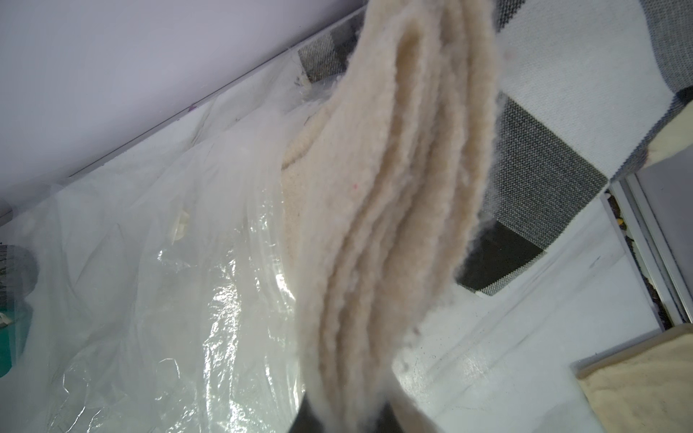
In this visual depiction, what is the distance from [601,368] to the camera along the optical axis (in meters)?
0.272

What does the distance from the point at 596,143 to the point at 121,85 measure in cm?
54.5

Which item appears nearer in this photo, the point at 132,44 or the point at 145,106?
the point at 132,44

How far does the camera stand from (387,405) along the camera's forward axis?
2.45 inches

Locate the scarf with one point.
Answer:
(394, 224)

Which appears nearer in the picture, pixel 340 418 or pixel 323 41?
pixel 340 418

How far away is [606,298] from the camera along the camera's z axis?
0.276 metres

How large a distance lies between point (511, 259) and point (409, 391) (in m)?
0.207

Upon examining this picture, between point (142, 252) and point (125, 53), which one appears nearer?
point (125, 53)

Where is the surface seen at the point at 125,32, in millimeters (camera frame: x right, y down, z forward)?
(-248, -192, 276)

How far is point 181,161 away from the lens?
0.388 metres

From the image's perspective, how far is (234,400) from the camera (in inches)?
13.71

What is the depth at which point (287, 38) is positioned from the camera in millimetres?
362

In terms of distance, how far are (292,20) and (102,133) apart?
0.353m

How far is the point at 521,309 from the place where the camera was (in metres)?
0.294

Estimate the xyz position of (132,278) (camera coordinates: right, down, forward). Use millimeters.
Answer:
(-350, 102, 404)

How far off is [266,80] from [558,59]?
334 mm

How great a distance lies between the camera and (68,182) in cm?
44.4
